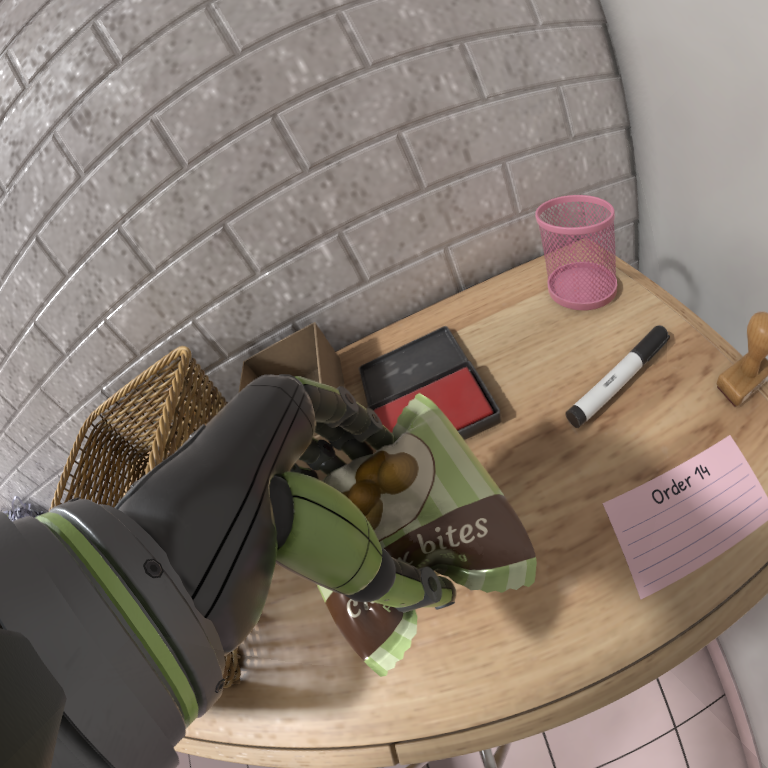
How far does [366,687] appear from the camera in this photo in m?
0.19

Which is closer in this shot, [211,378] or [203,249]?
[203,249]

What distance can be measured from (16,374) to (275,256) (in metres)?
0.47

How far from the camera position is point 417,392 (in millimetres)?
339

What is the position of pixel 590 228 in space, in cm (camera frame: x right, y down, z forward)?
(18.4, -13.9, 26.5)

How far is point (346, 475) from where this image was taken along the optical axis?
0.19 meters

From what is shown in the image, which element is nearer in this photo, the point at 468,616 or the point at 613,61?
the point at 468,616

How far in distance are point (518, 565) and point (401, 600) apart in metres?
0.06

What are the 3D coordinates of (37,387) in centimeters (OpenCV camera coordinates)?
(-54.7, 0.6, 38.4)

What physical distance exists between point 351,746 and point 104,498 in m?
0.42

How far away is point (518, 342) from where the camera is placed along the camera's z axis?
13.62 inches

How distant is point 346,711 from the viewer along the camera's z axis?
181mm

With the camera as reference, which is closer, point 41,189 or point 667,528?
point 667,528

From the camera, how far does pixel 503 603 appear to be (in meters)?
0.20

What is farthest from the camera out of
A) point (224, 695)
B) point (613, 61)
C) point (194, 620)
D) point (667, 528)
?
point (613, 61)

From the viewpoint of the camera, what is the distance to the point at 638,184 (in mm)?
373

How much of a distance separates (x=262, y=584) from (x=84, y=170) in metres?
0.43

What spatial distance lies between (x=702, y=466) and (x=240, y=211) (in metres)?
0.48

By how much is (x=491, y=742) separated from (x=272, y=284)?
1.523 feet

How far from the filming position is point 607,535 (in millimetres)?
199

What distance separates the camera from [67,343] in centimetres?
35.8

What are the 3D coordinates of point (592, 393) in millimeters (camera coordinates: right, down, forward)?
(167, 8, 256)

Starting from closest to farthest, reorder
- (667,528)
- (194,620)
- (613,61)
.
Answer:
1. (194,620)
2. (667,528)
3. (613,61)
